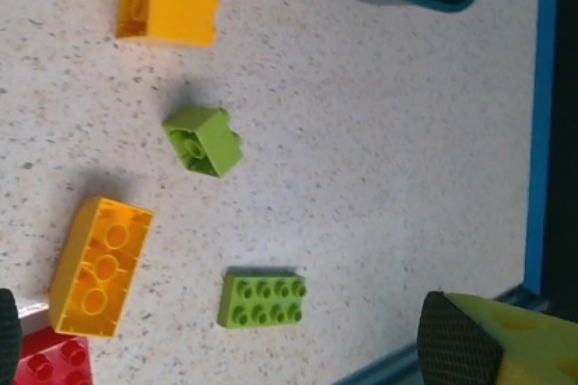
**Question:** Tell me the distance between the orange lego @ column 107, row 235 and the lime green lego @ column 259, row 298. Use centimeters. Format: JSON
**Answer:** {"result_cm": 12.5}

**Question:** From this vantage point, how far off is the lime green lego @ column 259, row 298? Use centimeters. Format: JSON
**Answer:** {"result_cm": 33.9}

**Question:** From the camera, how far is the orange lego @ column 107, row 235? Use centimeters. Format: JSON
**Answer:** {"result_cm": 26.1}

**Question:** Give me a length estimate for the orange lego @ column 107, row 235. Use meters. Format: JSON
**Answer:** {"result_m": 0.063}

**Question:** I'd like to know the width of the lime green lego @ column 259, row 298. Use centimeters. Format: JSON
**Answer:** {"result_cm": 3.3}

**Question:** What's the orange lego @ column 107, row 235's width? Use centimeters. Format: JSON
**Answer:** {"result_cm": 3.5}

